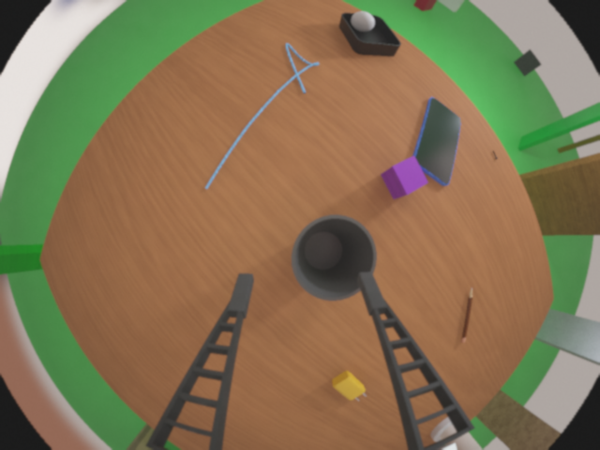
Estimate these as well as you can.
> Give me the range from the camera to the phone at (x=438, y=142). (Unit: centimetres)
24.3 centimetres
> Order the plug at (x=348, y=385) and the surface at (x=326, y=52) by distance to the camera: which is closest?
the plug at (x=348, y=385)
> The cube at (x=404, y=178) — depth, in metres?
0.211 metres
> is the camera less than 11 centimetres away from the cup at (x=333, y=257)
no
